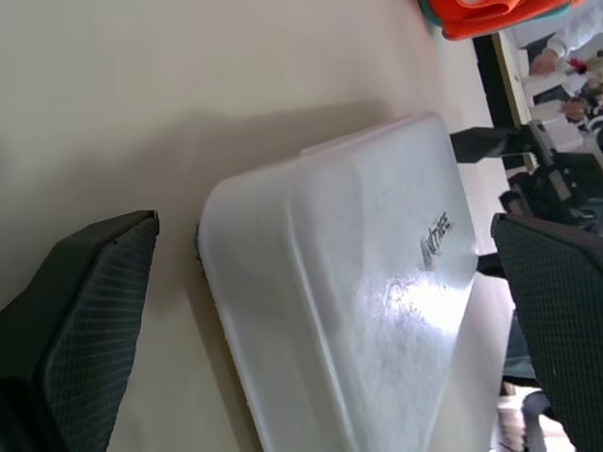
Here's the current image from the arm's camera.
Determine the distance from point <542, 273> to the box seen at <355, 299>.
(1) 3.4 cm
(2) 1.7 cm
1
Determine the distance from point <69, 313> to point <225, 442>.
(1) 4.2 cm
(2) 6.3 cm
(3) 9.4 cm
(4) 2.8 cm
2
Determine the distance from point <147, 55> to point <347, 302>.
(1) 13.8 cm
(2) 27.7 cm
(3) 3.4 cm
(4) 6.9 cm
4
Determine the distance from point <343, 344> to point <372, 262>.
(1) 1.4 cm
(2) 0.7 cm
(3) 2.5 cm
3
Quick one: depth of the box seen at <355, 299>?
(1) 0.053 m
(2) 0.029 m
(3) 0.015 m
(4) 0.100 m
4
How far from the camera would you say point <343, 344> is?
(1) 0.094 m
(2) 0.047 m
1
